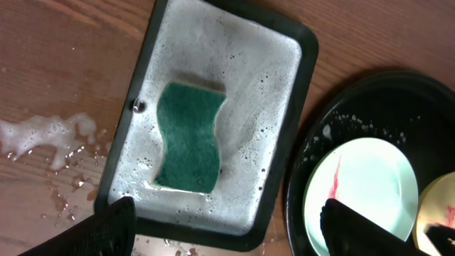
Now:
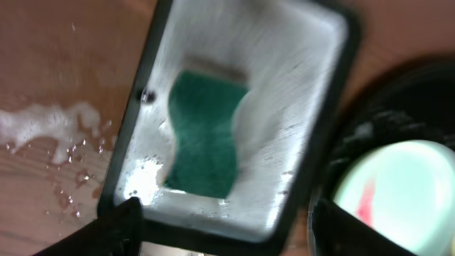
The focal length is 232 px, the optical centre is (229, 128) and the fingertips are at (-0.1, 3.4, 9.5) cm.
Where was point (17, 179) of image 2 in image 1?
[16, 185]
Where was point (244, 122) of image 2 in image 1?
[223, 126]
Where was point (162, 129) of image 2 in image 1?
[152, 134]
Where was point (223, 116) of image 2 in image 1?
[205, 120]
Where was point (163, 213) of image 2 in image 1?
[153, 211]
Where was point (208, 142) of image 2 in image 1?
[192, 143]
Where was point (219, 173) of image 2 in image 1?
[203, 170]
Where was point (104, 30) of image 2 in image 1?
[100, 50]
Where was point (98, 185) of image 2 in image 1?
[93, 188]
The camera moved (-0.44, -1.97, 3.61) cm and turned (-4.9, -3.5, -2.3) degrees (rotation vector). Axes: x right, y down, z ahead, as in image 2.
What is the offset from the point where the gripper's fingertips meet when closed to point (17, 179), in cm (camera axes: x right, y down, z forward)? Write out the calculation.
Match in image 1: (16, 185)
Lens distortion: small
Without the rotation = (16, 185) rotated by (4.9, 3.5, 2.3) degrees = (42, 154)
Parallax in x = 42 − 17 = 25 px
Pixels from centre = 42 − 229 = -187 px
Depth = (focal length × move right − pixels from centre × move ahead) ÷ parallax = (232 × (-0.44) − (-187) × 3.61) ÷ 25 = (-102.08 − (-675.07)) ÷ 25 = 572.99 ÷ 25 = 22.9 cm
Right of the camera ≈ -21.2 cm
Down from the camera ≈ 5.1 cm
Offset = (right, down, depth) − fingertips = (-21.2, 5.1, 22.9) − (-0.1, 3.4, 9.5) = (-21.1, 1.7, 13.4) cm
Would the fingertips close on that exact spot? no
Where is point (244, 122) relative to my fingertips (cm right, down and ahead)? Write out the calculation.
Match in image 1: (223, 126)
Lens distortion: small
Without the rotation = (223, 126) rotated by (4.9, 3.5, 2.3) degrees = (238, 106)
Parallax in y = 106 − 122 = -16 px
Pixels from centre = 106 − 128 = -22 px
Depth = (focal length × move down − pixels from centre × move ahead) ÷ parallax = (232 × (-1.97) − (-22) × 3.61) ÷ (-16) = (-457.04 − (-79.42)) ÷ (-16) = -377.62 ÷ (-16) = 23.6 cm
Right of the camera = (x − centre x) × depth ÷ focal length = (244 − 229) × 23.6 ÷ 232 = 1.5 cm
Down from the camera = (y − centre y) × depth ÷ focal length = (122 − 128) × 23.6 ÷ 232 = -0.6 cm
Offset = (right, down, depth) − fingertips = (1.5, -0.6, 23.6) − (-0.1, 3.4, 9.5) = (1.6, -4.0, 14.1) cm
Would the fingertips close on that exact spot? no
